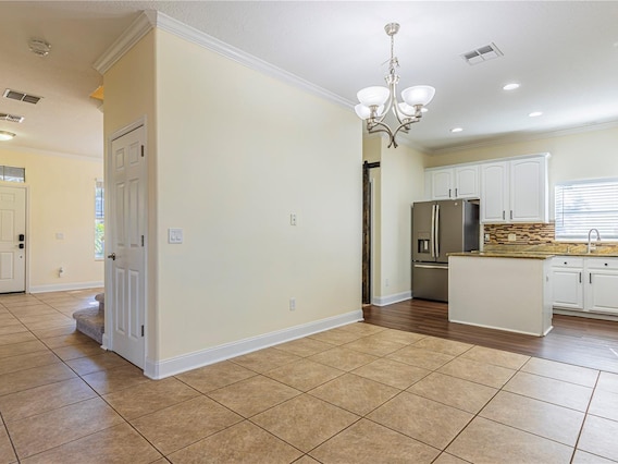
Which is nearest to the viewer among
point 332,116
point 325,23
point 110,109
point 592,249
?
point 325,23

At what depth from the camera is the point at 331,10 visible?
2663 millimetres

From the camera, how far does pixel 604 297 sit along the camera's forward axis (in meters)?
4.85

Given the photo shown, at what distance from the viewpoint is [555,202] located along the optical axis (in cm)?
577

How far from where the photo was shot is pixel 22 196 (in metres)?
6.69

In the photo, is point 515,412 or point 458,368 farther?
point 458,368

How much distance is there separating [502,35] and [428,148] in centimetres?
395

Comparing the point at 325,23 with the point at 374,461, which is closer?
the point at 374,461

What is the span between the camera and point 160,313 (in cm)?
278

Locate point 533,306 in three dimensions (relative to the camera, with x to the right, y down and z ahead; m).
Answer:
(2.54, 0.84, 3.99)

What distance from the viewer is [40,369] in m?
2.97

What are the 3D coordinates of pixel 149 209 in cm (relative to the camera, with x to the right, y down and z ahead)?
(-132, -18, 287)

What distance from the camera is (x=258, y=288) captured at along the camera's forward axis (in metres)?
3.52

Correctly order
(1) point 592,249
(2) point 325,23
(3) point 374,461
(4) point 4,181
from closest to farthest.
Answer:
(3) point 374,461 < (2) point 325,23 < (1) point 592,249 < (4) point 4,181

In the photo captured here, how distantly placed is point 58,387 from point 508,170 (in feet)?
21.7

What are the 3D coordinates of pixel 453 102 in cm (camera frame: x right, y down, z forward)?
(189, -169, 461)

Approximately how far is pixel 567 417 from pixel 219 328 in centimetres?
263

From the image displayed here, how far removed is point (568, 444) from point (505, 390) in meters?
0.66

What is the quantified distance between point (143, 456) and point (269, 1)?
3.01 m

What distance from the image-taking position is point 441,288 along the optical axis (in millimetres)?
6076

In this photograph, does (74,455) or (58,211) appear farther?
(58,211)

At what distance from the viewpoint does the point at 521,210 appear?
19.2ft

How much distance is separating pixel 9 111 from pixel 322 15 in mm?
4743
